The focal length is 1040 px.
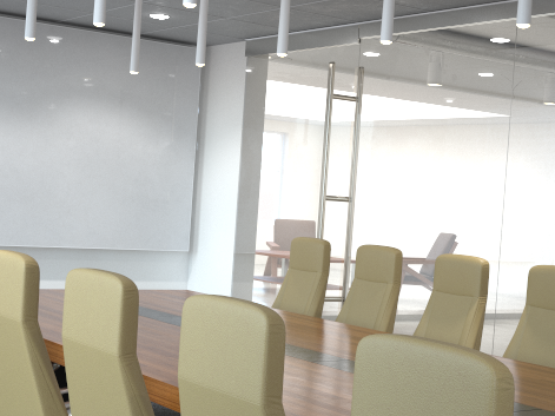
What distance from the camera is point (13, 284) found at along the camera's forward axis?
4.10m

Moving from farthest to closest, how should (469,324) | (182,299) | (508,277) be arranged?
(508,277) > (182,299) > (469,324)

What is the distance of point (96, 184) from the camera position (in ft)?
39.2

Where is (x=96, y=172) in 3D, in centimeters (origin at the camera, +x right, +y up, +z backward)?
(-208, 40, -1192)

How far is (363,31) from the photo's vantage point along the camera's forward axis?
10.5 metres

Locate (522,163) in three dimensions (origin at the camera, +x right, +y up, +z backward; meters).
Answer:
(2.04, 0.37, -8.80)

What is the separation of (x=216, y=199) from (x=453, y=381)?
10412mm

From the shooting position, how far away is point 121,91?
1207cm

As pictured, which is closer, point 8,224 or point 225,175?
point 8,224

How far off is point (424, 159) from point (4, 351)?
20.0 ft

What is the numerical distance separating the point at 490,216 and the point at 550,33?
62.9 inches

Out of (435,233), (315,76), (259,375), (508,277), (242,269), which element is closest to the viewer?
(259,375)

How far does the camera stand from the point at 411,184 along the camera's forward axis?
9840mm

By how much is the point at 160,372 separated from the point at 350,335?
2.03 meters

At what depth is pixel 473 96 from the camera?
9283 mm

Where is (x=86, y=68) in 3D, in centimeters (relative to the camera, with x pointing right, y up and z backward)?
(-216, 157, -1179)

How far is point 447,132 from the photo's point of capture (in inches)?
374

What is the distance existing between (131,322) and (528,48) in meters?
6.21

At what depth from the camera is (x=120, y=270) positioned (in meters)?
12.4

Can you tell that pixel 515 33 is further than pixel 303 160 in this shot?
No

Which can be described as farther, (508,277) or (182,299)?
(508,277)

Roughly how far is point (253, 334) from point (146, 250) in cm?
994

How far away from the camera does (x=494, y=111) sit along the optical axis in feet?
29.8
